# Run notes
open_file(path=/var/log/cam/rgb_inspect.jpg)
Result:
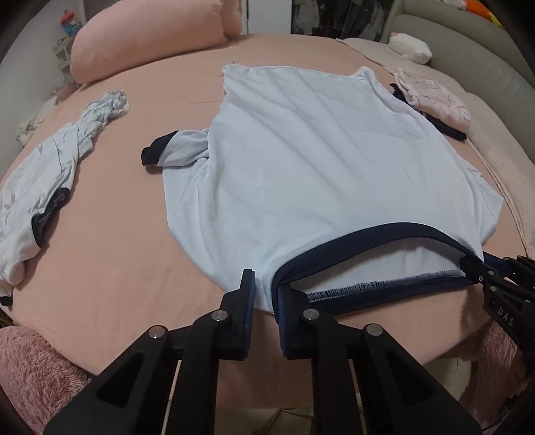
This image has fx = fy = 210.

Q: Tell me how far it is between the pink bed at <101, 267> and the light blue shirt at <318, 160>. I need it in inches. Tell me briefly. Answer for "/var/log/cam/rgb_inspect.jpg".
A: Somewhere around 8.5in.
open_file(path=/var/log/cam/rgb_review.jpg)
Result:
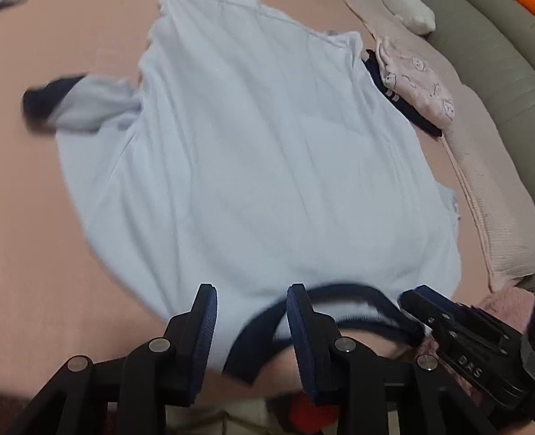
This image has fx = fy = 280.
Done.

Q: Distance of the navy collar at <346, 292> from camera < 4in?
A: Nope.
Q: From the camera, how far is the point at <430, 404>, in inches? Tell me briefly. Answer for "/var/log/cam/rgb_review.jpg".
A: Maybe 1.9in.
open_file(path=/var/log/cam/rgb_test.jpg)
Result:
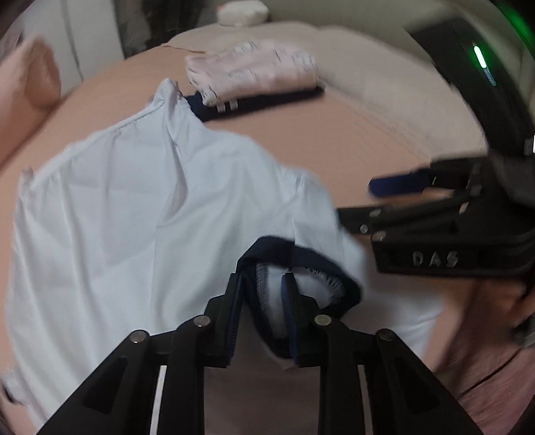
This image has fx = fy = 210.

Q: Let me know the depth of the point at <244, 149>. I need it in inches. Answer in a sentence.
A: The depth is 7.2in.
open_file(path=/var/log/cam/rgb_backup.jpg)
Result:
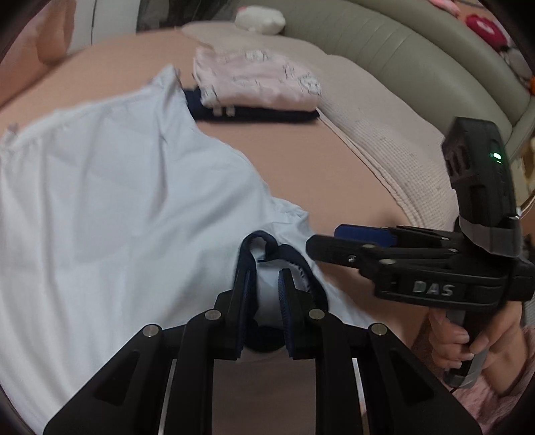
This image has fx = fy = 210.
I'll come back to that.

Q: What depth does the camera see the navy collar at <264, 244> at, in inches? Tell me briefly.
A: 5.6in.
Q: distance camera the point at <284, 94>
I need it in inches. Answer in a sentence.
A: The depth is 9.6in.
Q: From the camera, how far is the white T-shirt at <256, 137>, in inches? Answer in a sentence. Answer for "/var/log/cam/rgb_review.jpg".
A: It's roughly 7.8in from the lens.
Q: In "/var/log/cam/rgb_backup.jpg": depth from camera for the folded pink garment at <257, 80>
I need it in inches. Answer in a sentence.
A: That's 9.3in.
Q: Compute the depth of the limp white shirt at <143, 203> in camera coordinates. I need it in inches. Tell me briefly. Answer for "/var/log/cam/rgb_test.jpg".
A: 6.7in.
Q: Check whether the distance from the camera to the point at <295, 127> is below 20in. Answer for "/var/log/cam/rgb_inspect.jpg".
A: Yep.
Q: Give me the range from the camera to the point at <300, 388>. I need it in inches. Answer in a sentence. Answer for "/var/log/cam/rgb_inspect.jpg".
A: It's about 3.6in away.
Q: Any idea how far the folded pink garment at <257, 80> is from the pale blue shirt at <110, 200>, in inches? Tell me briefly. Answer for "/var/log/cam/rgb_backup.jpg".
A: approx 9.4in
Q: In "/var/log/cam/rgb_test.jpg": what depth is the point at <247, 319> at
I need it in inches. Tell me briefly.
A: Roughly 4.6in.
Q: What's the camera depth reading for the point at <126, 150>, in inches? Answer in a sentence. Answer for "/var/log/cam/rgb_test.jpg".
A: I'd say 8.5in.
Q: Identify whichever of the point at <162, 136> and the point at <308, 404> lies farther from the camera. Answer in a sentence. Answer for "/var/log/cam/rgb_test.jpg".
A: My answer is the point at <162, 136>.
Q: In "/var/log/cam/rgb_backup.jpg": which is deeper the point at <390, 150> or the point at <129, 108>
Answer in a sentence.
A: I think the point at <390, 150>.
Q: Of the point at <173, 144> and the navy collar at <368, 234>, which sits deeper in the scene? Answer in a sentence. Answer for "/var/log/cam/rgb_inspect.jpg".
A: The point at <173, 144> is farther.
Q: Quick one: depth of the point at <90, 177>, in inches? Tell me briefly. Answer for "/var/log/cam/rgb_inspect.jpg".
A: 7.5in or so.
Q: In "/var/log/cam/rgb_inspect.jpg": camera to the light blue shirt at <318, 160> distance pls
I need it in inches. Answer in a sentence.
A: The light blue shirt at <318, 160> sits about 7.0in away.
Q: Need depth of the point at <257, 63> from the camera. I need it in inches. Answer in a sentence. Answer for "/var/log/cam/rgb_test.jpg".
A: The depth is 10.3in.
